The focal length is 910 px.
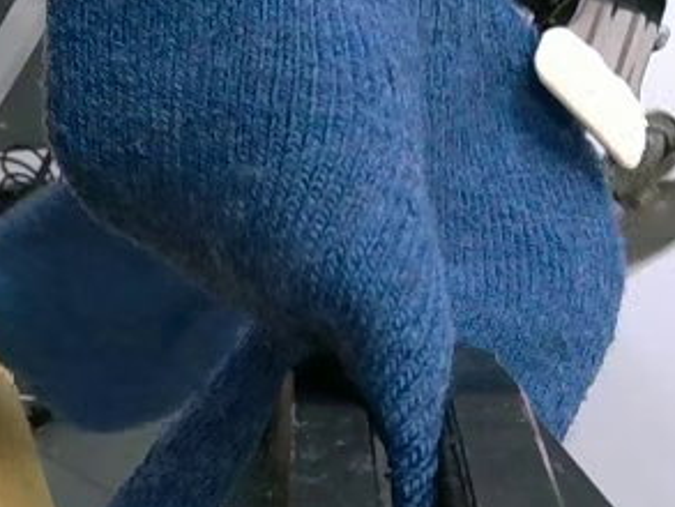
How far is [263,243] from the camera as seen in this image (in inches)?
3.36

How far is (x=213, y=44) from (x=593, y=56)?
0.07m

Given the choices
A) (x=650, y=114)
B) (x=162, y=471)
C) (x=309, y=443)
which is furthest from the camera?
(x=650, y=114)

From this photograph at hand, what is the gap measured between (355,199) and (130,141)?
23 millimetres

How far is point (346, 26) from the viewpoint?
92 millimetres

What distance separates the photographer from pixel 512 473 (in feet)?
0.23

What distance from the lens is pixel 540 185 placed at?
0.417ft

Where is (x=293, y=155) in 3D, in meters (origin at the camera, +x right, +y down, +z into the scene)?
(-0.004, -0.009, 0.085)

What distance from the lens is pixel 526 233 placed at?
0.403 ft

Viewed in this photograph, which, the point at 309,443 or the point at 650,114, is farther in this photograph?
the point at 650,114

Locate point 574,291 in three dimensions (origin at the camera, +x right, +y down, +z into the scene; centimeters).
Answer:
(3.2, 0.5, 12.4)

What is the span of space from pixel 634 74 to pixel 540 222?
0.135 ft

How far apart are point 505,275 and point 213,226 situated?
0.152 feet

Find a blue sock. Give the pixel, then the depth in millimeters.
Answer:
(332, 91), 88 millimeters

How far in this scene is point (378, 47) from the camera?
9.5 centimetres

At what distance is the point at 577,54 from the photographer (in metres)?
0.13

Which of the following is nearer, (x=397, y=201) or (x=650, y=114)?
(x=397, y=201)

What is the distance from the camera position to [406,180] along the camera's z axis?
0.09m
